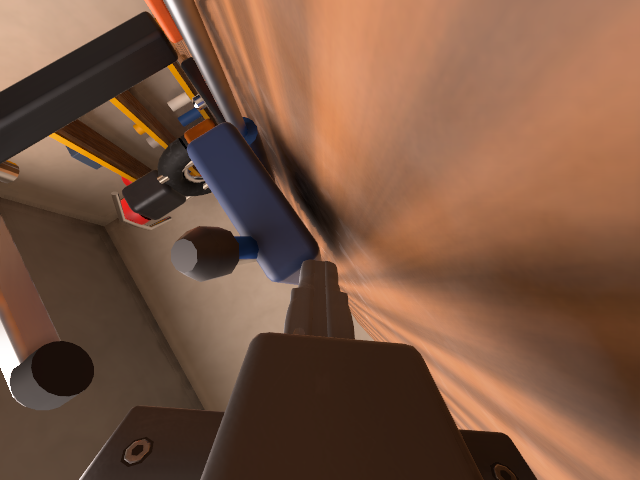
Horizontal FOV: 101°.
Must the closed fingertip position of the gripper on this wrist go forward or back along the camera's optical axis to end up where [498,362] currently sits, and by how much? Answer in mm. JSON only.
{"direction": "back", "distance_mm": 74}

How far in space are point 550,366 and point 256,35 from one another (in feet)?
0.493

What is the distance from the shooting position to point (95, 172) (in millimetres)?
2914

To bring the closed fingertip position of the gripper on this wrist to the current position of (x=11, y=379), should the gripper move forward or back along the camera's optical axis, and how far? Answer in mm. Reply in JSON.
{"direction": "forward", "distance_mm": 111}

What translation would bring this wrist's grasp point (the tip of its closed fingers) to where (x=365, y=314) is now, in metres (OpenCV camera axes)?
(0.093, 0.130, 0.368)

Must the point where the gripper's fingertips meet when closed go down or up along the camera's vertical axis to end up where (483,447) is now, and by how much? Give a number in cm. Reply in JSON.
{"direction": "down", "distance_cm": 2.2}

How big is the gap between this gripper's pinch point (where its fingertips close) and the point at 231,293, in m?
3.603

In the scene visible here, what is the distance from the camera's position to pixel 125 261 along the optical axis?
361.6 centimetres

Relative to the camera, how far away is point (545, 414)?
0.086 metres

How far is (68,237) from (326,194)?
13.147 ft

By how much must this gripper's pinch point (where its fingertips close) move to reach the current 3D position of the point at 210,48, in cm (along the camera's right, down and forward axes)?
(-7.2, -14.9, 0.9)

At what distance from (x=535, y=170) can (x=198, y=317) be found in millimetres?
3921

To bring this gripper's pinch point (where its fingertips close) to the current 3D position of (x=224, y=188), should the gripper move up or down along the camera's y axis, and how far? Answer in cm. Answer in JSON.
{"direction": "up", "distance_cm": 5.5}

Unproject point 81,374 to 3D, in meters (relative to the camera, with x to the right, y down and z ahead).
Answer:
(-0.291, 0.164, 0.322)

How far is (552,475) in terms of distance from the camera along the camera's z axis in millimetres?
116

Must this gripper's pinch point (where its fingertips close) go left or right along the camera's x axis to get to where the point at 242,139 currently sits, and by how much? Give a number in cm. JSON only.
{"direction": "left", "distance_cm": 5.4}

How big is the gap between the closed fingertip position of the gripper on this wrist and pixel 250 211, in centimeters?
6.0

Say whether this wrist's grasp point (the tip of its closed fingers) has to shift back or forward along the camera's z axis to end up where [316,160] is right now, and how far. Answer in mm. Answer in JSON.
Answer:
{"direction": "back", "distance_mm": 22}

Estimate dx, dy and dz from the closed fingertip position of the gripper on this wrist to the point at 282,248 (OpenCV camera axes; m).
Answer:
(-0.023, -0.015, 0.001)

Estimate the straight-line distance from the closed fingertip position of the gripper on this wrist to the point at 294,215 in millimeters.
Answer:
41
